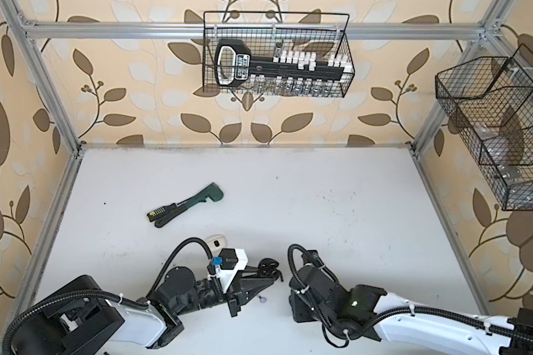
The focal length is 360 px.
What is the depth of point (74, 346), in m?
0.44
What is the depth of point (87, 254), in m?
0.98
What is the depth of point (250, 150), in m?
1.23
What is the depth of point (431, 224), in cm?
103.6
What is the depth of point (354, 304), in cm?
60.9
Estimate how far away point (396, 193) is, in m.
1.10
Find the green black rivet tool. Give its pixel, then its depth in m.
(213, 193), 1.086 m
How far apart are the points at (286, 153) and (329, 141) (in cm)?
16.2
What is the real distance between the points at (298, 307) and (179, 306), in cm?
25.8
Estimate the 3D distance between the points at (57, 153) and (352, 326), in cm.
100.7
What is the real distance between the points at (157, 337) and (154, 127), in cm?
73.6
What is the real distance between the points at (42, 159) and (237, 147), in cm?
61.5
